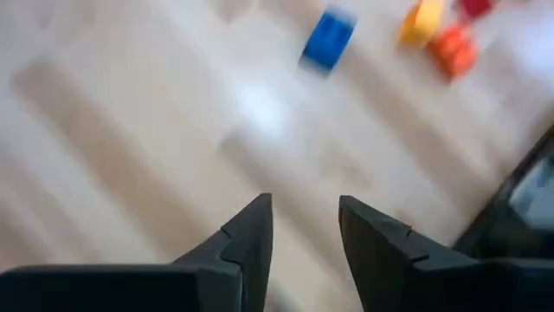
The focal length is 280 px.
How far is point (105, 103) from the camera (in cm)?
23.3
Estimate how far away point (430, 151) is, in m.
0.273
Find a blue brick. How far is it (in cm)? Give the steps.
Position in the image: (331, 35)
Edge pixels: (316, 62), (341, 18)
Apparent span = sqrt((341 - 316)^2 + (62 - 18)^2) = 51 px
Actual span: about 4.5 cm
Distance = focal length * actual span / apparent span = 280 * 4.5 / 51 = 24.7 cm
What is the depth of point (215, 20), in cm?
25.4
